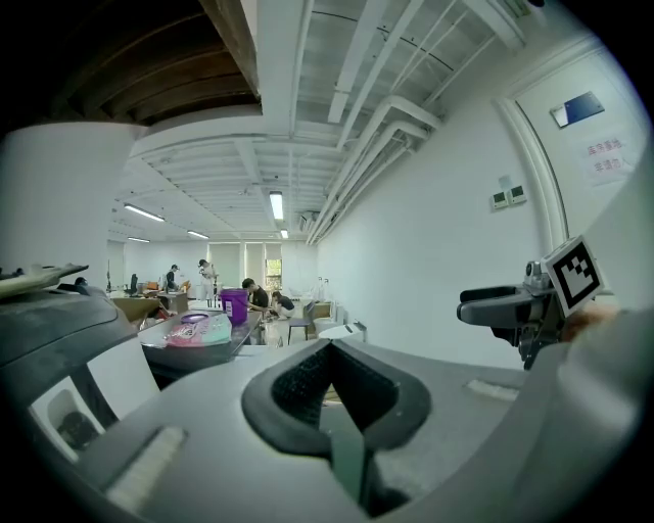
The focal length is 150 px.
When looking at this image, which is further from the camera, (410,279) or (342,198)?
(342,198)

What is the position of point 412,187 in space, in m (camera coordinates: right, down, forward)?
(0.769, -0.700, 1.227)

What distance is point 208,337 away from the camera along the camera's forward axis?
42.8 centimetres

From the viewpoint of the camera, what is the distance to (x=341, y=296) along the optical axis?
10.500ft

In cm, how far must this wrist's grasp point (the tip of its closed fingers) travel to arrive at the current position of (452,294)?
117.6

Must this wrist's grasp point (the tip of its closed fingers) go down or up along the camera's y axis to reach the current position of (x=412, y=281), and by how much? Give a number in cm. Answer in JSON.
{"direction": "down", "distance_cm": 10.9}

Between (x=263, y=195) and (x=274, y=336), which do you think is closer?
(x=263, y=195)

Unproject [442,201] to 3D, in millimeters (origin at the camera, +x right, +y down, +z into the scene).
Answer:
(842, -456, 936)

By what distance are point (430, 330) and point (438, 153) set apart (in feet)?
4.600

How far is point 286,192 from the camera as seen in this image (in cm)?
263.1

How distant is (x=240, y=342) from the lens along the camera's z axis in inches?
19.79

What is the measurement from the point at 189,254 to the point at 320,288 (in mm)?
4226

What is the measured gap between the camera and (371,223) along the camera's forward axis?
202.5cm

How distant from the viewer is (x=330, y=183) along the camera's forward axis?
205.8 cm

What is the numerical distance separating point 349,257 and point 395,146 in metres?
1.914

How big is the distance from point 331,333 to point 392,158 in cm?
228.1

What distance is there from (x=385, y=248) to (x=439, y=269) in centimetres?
75.5

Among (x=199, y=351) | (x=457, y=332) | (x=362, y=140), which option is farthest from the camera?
(x=362, y=140)

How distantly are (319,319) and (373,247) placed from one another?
185.9cm

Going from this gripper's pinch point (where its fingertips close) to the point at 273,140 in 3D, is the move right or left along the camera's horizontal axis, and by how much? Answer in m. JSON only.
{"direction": "left", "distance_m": 0.502}

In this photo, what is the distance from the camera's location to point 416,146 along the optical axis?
1.088 m

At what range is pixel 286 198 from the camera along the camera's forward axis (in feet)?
9.453

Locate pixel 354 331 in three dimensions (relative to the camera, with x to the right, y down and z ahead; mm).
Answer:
(370, 973, 2089)

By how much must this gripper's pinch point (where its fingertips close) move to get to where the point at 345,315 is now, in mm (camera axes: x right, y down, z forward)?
(343, 970, 2851)

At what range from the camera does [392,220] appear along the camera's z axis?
1.558 metres

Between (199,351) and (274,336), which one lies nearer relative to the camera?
(199,351)

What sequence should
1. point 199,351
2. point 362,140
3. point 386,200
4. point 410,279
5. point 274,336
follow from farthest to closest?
point 274,336 → point 386,200 → point 410,279 → point 362,140 → point 199,351
